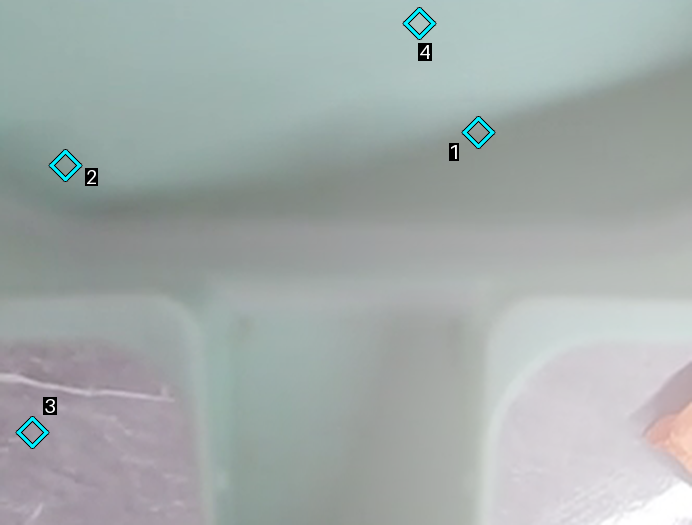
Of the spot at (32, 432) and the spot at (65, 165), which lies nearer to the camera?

the spot at (65, 165)

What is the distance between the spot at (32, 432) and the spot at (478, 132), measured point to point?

234 millimetres

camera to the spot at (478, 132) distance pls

98 millimetres

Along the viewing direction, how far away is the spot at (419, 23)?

96 millimetres

